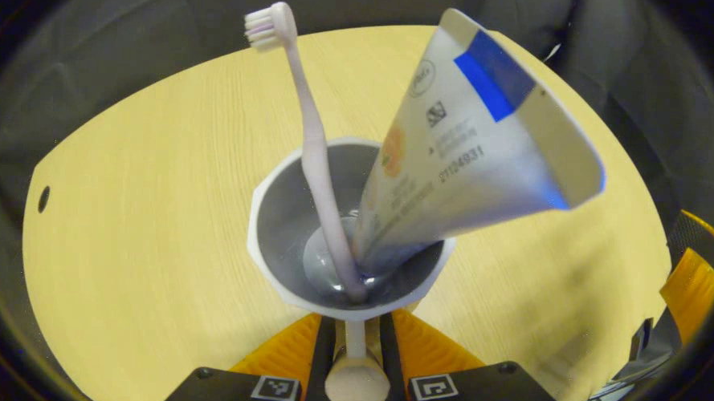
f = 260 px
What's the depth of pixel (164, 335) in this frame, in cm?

Around 16 cm.

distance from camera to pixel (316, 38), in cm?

It's 34 cm away.

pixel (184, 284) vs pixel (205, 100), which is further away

It's pixel (205, 100).

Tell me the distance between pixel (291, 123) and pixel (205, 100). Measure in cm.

Roughly 14 cm in a straight line.

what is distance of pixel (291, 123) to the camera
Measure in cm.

The depth is 26 cm.

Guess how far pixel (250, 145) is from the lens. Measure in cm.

24 cm or so.

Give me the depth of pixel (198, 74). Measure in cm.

I'd estimate 30 cm.

